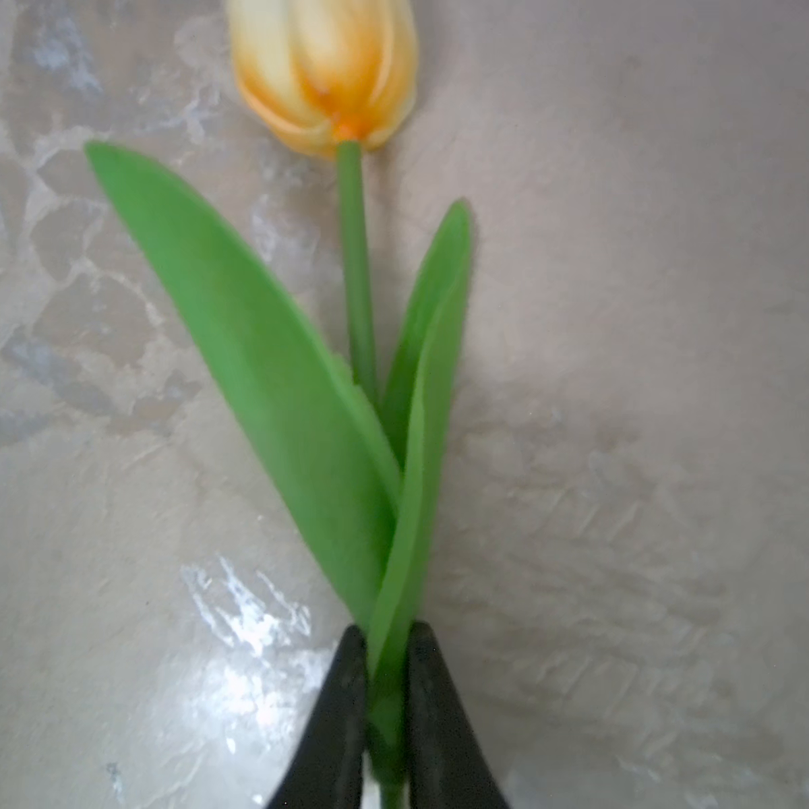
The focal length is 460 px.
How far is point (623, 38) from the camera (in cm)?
9.8
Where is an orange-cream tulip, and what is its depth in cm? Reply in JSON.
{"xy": [325, 57], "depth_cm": 8.8}
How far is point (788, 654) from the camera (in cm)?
9.1
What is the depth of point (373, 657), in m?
0.08
